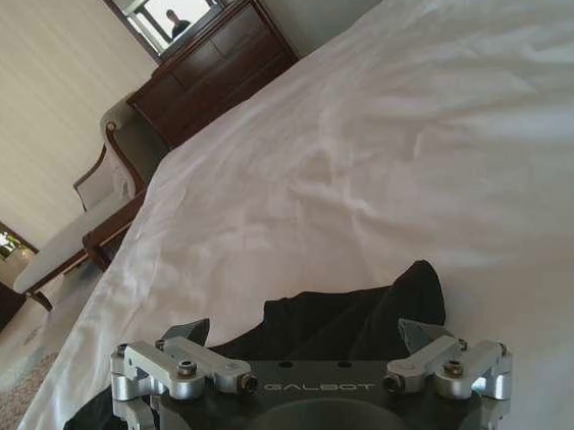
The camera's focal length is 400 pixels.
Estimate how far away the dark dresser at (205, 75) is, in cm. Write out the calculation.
Physical size: about 113.2 cm
Edges: (146, 119), (274, 25)
Size in the image = sqrt((274 - 146)^2 + (119 - 25)^2) = 159 px
Distance from the camera = focal length * physical size / size in the image = 400 * 113.2 / 159 = 284.8 cm
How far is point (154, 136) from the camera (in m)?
3.27
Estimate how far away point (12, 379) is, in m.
2.91
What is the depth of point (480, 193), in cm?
39.6
